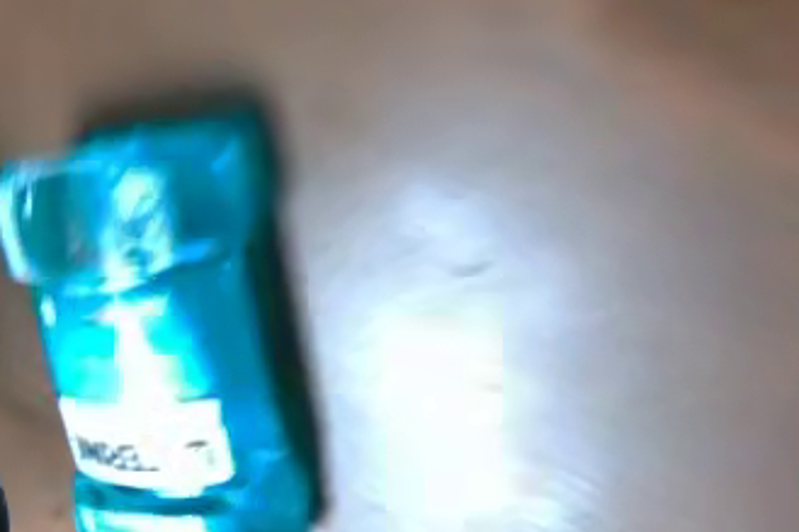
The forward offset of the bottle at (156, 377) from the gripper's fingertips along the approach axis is 10.3 cm.
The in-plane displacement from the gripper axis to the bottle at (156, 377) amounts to 6.1 cm to the left and 6.0 cm down.
